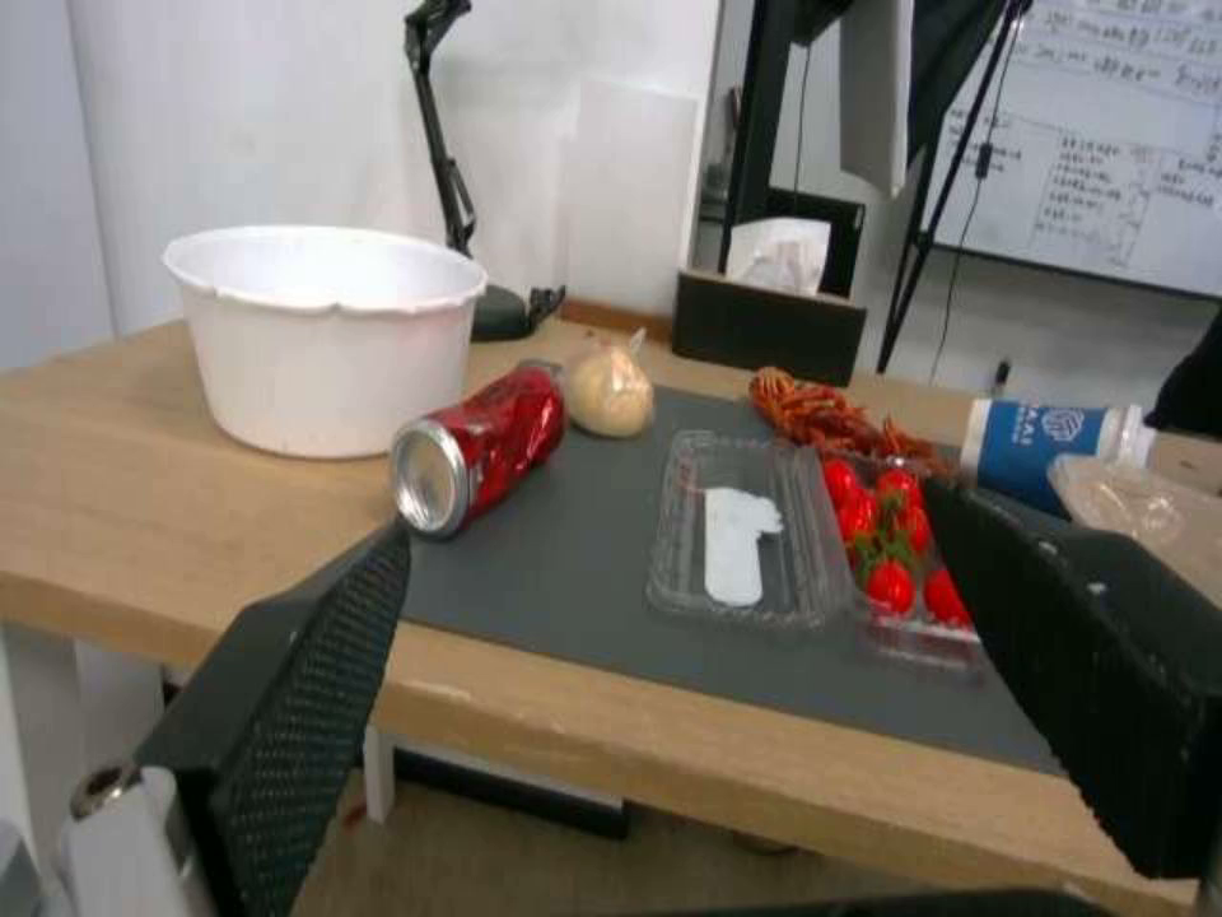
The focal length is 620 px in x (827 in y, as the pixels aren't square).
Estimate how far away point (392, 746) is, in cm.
120.4
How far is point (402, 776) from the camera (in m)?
1.236
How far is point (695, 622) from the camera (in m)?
0.349
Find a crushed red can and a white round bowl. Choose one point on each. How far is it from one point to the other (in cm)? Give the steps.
Crushed red can: at (460, 456), depth ≈ 35.9 cm
White round bowl: at (329, 333), depth ≈ 39.8 cm
Gap in the image plane ≈ 11.2 cm
Depth gap = 39.8 - 35.9 = 3.9 cm
Distance = √(gap in the image plane² + depth gap²) = √(11.2² + 3.9²) = 11.9 cm
